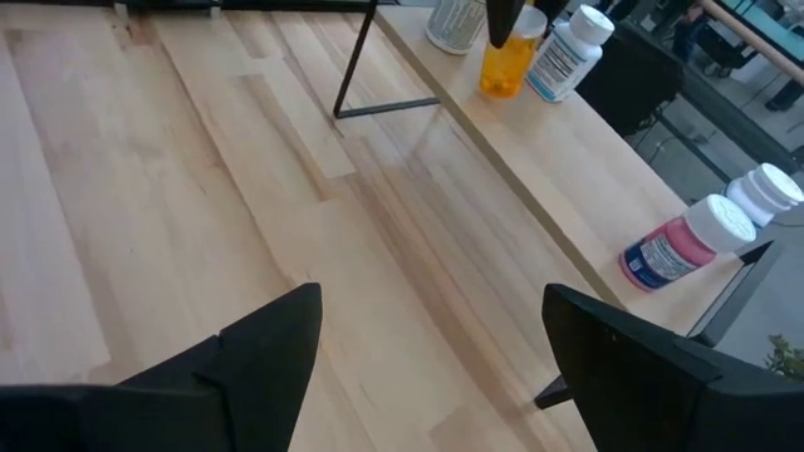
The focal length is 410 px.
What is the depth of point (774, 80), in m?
3.397
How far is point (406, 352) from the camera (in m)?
0.371
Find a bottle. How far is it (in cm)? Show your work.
Location: (712, 230)
Endpoints: (673, 220), (698, 267)
Size in the image = √((698 − 673)² + (267 − 220)²) = 53 px
True size ≈ 3.7 cm
Depth = focal length × true size / size in the image = 410 × 3.7 / 53 = 28.6 cm
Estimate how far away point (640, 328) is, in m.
0.077
